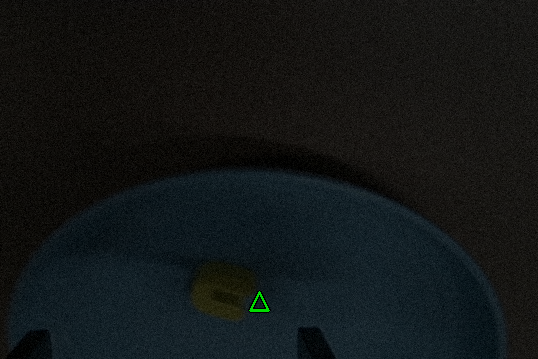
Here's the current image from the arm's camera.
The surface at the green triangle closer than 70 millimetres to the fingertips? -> yes
